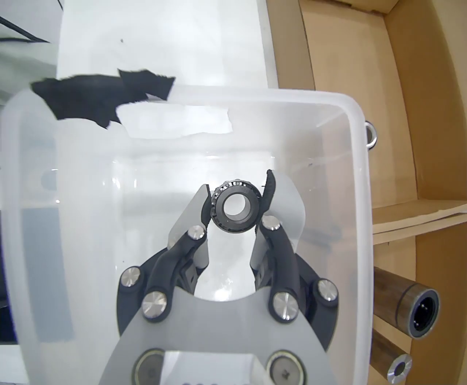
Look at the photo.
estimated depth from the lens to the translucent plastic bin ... 7 inches.
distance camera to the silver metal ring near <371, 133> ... 8 inches.
